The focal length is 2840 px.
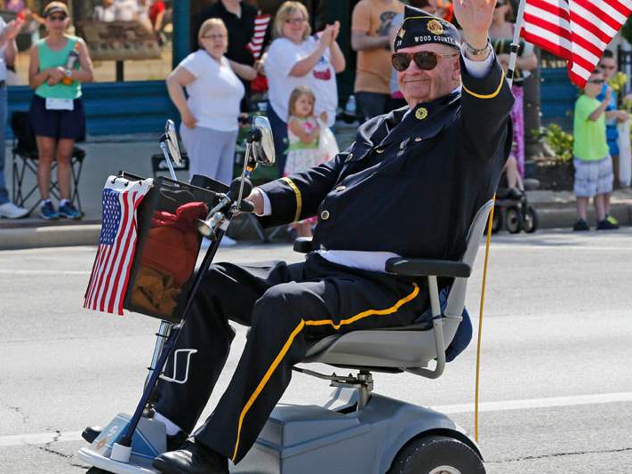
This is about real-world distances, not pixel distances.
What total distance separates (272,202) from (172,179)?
1252 mm

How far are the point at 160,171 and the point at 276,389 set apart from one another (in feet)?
60.2

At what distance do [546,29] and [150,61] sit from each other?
21.0 m

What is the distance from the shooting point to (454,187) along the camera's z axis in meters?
9.81

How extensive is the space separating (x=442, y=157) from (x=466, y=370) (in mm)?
5012

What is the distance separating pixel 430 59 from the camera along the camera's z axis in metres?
10.0

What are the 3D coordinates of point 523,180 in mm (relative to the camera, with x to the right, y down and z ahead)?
(2240, -606, 30684)

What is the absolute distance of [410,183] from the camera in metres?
9.86

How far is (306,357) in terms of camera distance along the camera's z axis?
9.34 m

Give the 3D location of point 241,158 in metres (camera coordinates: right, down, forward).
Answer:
(-0.71, -0.74, 26.80)

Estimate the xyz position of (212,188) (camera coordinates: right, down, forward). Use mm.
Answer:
(-365, -168, 9954)

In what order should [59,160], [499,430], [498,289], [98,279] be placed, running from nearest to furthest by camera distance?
1. [98,279]
2. [499,430]
3. [498,289]
4. [59,160]

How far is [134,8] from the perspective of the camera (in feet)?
106

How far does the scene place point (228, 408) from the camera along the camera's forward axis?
9.16m

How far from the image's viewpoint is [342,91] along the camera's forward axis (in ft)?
120

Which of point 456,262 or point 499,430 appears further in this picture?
point 499,430

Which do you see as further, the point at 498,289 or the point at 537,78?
the point at 537,78

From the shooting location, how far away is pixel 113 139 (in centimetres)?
3207

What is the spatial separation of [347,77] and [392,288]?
26.8 meters

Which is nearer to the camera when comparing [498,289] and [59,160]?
[498,289]

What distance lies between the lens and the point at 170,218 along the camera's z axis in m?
9.23

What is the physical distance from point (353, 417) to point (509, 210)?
17.2 meters

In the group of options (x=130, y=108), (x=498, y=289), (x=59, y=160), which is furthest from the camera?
(x=130, y=108)
